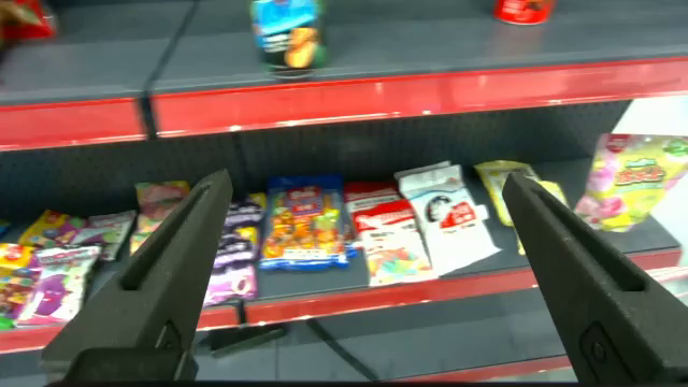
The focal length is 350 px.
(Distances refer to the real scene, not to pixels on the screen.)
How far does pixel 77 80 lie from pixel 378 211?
51.7 centimetres

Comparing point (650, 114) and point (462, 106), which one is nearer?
point (462, 106)

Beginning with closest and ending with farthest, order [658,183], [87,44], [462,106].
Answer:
[462,106], [87,44], [658,183]

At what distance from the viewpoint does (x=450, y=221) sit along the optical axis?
0.70 meters

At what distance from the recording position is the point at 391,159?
32.11 inches

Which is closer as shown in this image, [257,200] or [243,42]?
[243,42]

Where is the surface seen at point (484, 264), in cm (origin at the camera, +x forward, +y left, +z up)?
(67.5, -27.3, -12.3)

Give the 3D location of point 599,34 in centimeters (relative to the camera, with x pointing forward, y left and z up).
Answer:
(39.7, -29.4, 19.1)

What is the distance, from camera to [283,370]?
3.036ft

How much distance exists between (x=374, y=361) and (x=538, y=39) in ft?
2.74

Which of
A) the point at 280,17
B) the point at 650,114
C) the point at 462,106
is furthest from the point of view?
the point at 650,114

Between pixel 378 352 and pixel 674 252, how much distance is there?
69.8 cm

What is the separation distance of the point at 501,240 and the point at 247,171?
55.9 cm

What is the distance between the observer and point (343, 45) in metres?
0.39

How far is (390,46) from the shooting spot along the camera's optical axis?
0.39 metres

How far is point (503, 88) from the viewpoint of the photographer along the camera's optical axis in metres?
0.35

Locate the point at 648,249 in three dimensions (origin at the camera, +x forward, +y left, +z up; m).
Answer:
(0.703, -0.618, -0.097)

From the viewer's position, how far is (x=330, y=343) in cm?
96.8

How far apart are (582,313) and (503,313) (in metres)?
1.07

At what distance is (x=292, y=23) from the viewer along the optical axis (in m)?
0.31

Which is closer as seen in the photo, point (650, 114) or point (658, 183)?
point (658, 183)

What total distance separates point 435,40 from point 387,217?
37.0cm

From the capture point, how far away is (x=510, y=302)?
1050 mm
